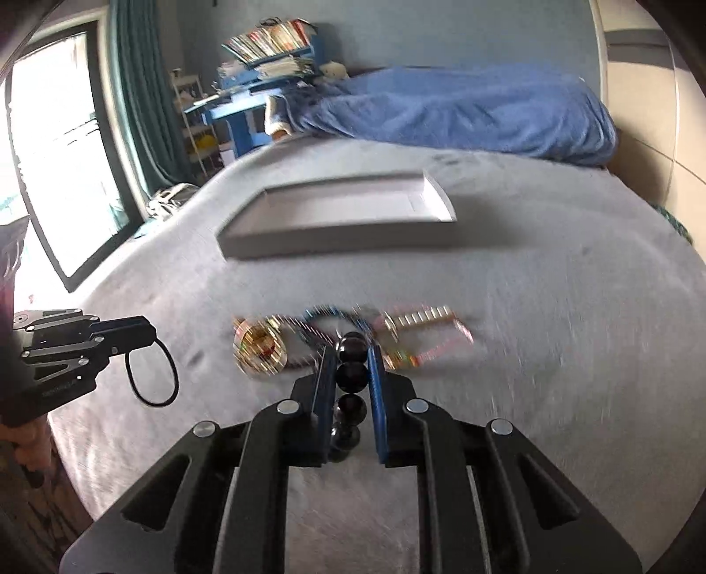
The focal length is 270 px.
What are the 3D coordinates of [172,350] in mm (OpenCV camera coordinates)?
(-176, 60, 223)

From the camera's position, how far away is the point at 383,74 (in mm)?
955

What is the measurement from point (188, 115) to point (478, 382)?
241.6cm

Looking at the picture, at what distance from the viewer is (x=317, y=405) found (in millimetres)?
76

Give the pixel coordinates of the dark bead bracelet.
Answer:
(352, 375)

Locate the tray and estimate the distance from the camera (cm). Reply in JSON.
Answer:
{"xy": [336, 239], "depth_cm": 29.9}

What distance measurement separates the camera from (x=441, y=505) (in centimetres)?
4.0

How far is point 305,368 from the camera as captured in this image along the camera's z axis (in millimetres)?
199

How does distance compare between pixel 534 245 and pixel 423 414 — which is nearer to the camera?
pixel 423 414

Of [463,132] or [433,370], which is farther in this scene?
[463,132]

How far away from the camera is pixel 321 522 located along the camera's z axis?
10.9 cm

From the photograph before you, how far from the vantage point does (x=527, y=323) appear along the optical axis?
0.199 metres

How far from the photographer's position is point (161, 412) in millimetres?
168

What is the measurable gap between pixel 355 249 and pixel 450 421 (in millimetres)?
256

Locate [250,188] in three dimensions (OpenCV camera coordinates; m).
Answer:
(-0.229, -0.234, 0.570)

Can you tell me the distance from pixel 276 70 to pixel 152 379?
4.675ft

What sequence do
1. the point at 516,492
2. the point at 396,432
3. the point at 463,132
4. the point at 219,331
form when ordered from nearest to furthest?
the point at 516,492
the point at 396,432
the point at 219,331
the point at 463,132

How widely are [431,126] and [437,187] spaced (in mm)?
622

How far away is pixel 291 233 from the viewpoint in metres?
0.297
